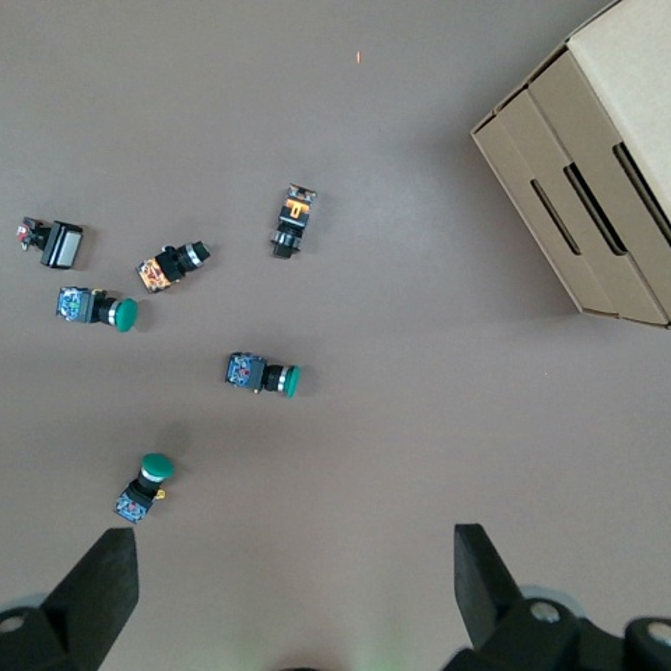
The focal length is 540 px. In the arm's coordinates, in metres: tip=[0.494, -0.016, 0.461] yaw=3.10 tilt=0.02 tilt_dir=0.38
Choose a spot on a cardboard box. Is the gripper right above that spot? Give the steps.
Cardboard box: at (631, 153)
Where the gripper would land: (325, 339)
Offset right in the image ≈ 0.211 m
Offset up in the image ≈ 0.156 m
Image right, in the arm's axes = (cos(yaw), sin(yaw)) = (cos(3.10), sin(3.10)) = (-0.999, 0.042)
Image up, in the arm's axes = (-sin(yaw), cos(yaw)) = (-0.042, -0.999)
Move = offset right × image right + offset up × image up = 0.211 × (-0.999, 0.042) + 0.156 × (-0.042, -0.999) = (-0.217, -0.147) m
New position = tip + move = (0.494, -0.016) + (-0.217, -0.147) = (0.277, -0.163) m
Length of the move = √((-0.217)² + (-0.147)²) = 0.262 m
Lined up (within 0.02 m)? 0.262 ≥ 0.02, so no
